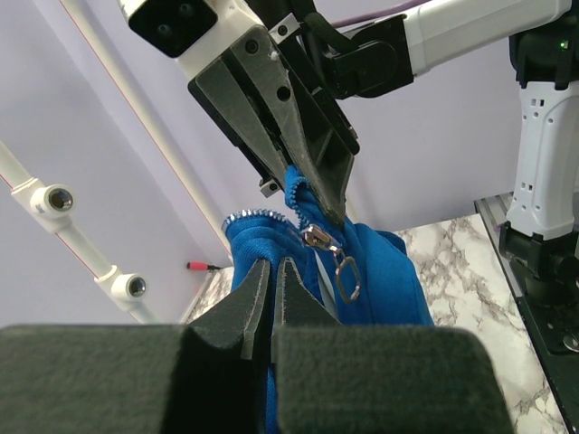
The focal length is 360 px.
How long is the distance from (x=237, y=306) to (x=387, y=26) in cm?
28.8

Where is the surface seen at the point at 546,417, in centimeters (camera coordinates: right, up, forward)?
(30.8, -23.8, 42.6)

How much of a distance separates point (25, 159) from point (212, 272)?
21.22 inches

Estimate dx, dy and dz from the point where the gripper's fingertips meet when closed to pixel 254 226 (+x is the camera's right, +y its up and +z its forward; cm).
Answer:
(-1.0, 1.7, 0.8)

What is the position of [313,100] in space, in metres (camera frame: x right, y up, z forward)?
(0.013, 0.076, 0.223)

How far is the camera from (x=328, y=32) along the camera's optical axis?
0.910 ft

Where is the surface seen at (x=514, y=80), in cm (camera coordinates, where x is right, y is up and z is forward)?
(41.3, 26.4, 65.3)

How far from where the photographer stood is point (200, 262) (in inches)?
40.11

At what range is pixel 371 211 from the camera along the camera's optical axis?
876 mm

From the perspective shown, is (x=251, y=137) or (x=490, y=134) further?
(x=490, y=134)

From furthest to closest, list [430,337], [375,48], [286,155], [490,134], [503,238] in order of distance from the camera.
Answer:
1. [490,134]
2. [503,238]
3. [375,48]
4. [286,155]
5. [430,337]

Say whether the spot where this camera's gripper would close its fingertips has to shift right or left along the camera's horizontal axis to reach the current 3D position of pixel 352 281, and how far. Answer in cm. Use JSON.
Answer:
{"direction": "right", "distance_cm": 3.9}

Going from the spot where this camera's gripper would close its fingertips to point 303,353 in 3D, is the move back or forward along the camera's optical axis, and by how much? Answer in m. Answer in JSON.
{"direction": "back", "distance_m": 0.116}

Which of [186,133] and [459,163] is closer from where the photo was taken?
[459,163]

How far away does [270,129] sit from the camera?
8.18 inches

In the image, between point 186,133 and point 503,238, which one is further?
point 186,133

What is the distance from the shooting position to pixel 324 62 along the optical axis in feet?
0.936

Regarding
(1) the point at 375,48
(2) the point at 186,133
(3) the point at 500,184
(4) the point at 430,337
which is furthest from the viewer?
(2) the point at 186,133

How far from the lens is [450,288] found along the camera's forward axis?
642 millimetres

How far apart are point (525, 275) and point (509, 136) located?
33.8 centimetres

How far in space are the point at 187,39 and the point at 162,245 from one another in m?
0.782

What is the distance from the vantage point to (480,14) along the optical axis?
12.46 inches

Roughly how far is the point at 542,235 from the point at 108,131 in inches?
34.80

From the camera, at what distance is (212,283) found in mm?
1000

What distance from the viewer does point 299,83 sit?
217 millimetres

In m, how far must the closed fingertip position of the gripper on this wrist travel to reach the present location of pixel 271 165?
0.072
